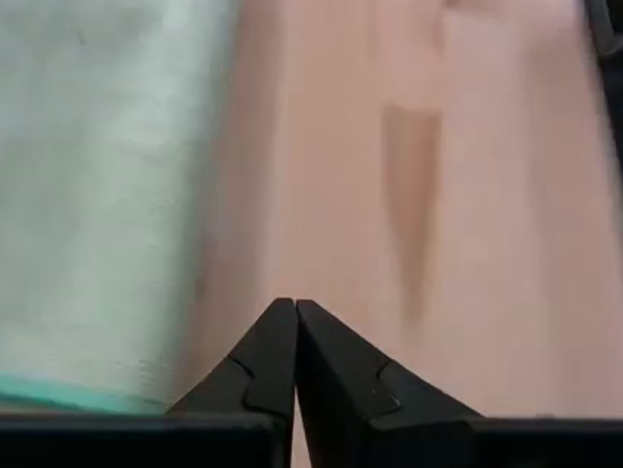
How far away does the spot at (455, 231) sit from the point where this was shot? The depth of the spot at (455, 231) is 24.0 centimeters.
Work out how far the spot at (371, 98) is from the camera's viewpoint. The estimated depth of the spot at (371, 98) from the camera is 24.7 centimeters.
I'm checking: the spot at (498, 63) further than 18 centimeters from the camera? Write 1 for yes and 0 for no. 1
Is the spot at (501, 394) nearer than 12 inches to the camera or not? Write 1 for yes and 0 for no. 1
